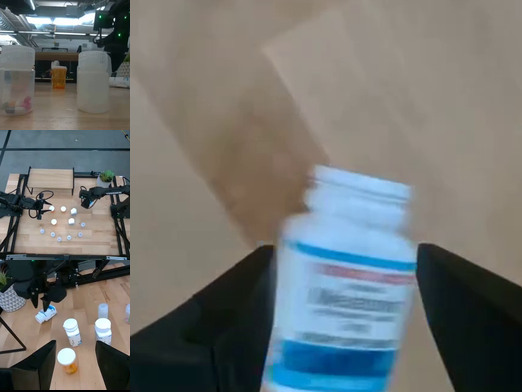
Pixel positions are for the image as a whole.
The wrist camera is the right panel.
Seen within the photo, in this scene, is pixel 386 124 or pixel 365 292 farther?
pixel 386 124

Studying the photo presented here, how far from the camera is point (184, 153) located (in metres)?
0.153

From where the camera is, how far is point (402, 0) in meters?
0.166

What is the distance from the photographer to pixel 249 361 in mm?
83

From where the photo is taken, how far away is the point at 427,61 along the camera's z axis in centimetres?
17.2

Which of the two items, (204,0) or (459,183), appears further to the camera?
(459,183)

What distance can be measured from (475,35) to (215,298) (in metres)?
0.162

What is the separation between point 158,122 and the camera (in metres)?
0.149

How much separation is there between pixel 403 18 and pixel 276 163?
3.24 inches

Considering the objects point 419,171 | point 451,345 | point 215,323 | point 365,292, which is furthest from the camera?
point 419,171

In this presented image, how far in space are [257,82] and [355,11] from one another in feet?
0.166

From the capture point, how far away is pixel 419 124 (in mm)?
175

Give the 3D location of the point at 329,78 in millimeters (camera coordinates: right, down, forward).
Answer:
(1, -49, 163)

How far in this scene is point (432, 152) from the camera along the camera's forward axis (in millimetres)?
178

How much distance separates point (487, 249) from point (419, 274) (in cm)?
10.1

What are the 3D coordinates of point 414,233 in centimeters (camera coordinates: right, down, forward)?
(4.0, 1.7, 18.1)

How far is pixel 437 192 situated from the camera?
0.181 metres
